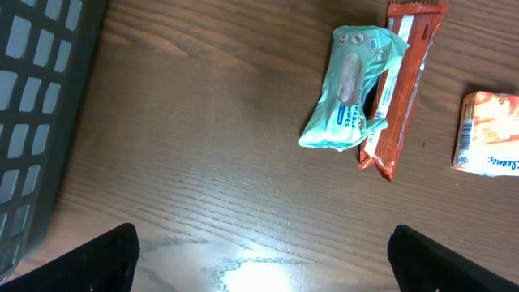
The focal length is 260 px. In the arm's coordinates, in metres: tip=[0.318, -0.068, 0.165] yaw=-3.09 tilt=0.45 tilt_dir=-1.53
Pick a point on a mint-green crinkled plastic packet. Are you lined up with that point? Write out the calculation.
Mint-green crinkled plastic packet: pixel (368, 49)
Going straight down, the gripper lands at: (258, 178)
Gap right in the picture ≈ 0.090 m
Gap up in the picture ≈ 0.116 m
Picture right, in the arm's axes = (cos(yaw), sin(yaw)) = (cos(-3.09), sin(-3.09)) = (-0.999, -0.052)
Picture up, in the arm's axes = (-sin(yaw), cos(yaw)) = (0.052, -0.999)
Move = gap right × picture right + gap up × picture up = 0.090 × (-0.999, -0.052) + 0.116 × (0.052, -0.999) = (-0.084, -0.121) m
Goal = tip + move = (0.318, -0.068) + (-0.084, -0.121) = (0.234, -0.189) m
Length of the move = √((-0.084)² + (-0.121)²) = 0.147 m
Lined up (within 0.02 m)? 0.147 ≥ 0.02, so no
